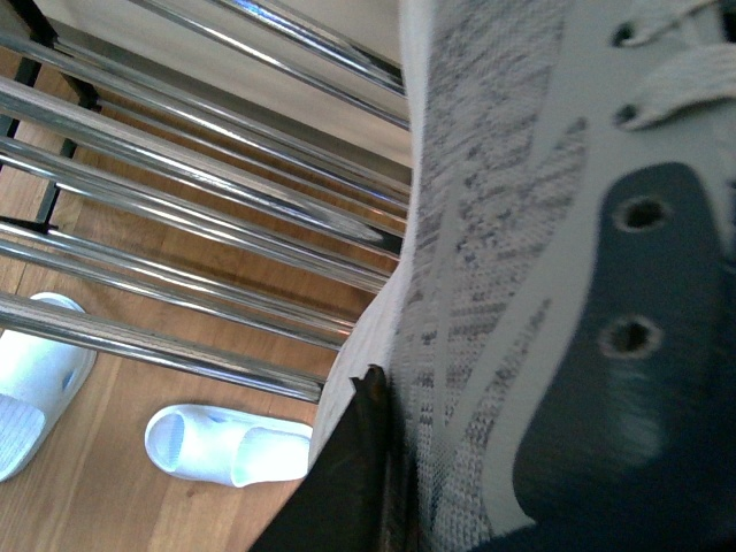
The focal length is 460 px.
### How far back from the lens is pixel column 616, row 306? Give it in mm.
62

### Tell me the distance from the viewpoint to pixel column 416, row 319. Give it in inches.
3.6

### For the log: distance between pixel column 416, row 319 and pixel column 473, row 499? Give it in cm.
3.5

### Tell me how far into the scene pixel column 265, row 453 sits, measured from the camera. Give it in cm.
58.0

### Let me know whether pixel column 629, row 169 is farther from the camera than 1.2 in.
yes

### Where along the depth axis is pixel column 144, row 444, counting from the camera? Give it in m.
0.576

